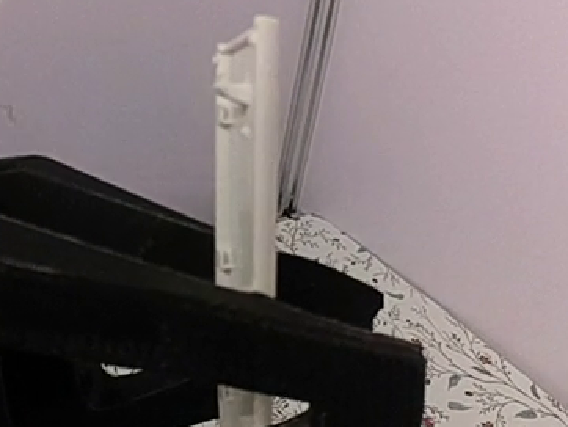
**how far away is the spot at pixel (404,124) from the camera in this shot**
704 mm.

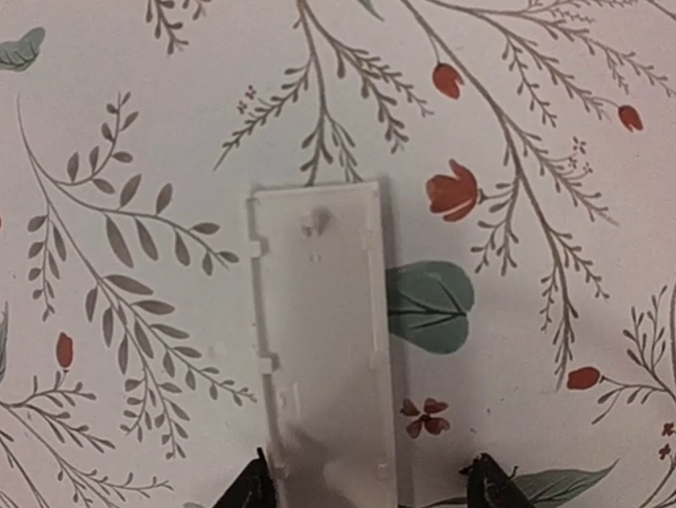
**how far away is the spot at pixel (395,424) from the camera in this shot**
95 mm.

